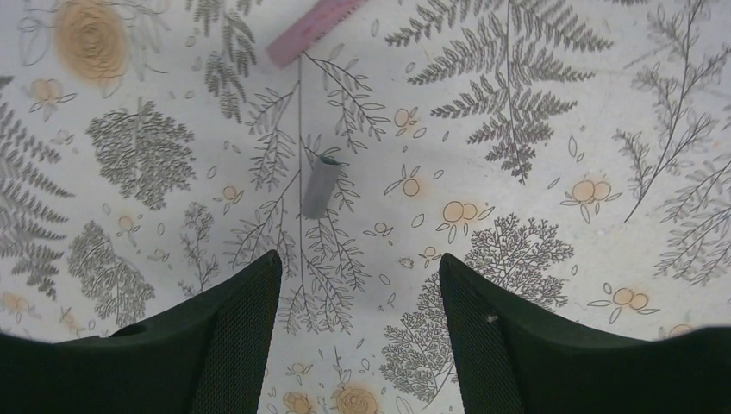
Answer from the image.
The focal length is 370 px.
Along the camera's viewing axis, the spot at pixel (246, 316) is 10.4 cm out.
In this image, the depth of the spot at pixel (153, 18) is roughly 17.5 cm.
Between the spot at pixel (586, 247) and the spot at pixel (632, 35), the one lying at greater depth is the spot at pixel (586, 247).
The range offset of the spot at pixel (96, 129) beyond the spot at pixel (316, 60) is 2.9 cm.
